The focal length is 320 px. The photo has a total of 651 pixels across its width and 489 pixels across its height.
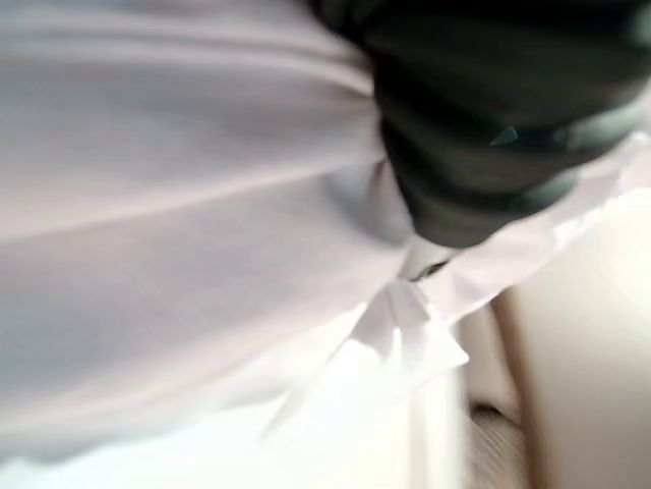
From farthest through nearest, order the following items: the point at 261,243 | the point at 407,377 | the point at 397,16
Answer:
the point at 407,377 > the point at 261,243 > the point at 397,16

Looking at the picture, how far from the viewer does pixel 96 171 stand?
6.1 cm

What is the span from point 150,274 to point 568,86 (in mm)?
87

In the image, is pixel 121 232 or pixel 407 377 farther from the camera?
pixel 407 377

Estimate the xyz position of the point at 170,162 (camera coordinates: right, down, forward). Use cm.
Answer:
(-3.4, -2.1, 6.7)

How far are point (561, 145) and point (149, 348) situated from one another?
101 millimetres

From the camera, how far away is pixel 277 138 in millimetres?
72

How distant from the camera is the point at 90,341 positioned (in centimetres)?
6.9

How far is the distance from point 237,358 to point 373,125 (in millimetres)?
71

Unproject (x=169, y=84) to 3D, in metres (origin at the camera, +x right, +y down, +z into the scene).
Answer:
(-0.034, -0.037, 0.066)

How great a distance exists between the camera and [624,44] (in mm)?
35

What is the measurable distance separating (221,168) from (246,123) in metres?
0.011

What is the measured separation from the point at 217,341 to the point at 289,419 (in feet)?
0.098

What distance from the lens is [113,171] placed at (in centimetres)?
6.2

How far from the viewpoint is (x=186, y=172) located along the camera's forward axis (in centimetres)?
6.9

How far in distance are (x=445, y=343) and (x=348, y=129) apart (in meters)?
0.066

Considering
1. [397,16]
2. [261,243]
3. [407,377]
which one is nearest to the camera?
[397,16]

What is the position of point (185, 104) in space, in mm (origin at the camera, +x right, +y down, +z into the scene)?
(-31, -33, 67)

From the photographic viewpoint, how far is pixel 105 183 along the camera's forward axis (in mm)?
62

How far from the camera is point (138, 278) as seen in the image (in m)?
0.071

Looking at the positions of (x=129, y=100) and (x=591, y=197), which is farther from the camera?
(x=591, y=197)

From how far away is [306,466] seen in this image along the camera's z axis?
3.96 inches

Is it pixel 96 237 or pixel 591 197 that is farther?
pixel 591 197
